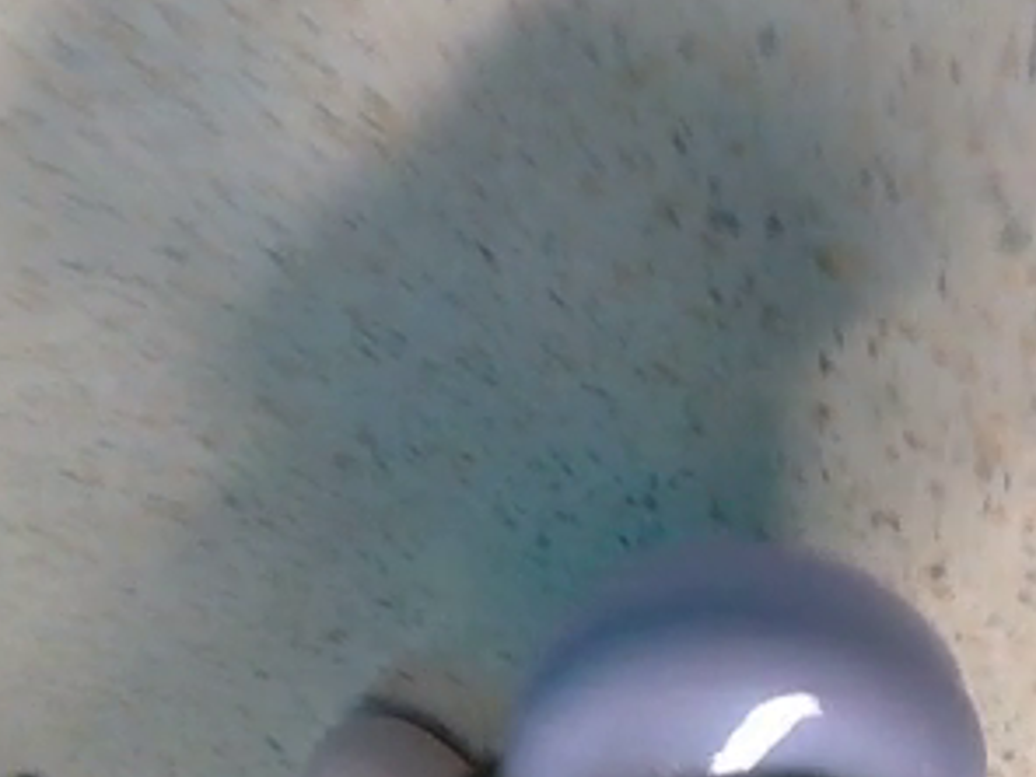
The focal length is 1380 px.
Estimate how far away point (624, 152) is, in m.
0.196
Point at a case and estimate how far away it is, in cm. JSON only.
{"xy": [747, 701], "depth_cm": 12.6}
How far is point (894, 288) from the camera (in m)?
0.183
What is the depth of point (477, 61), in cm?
20.2
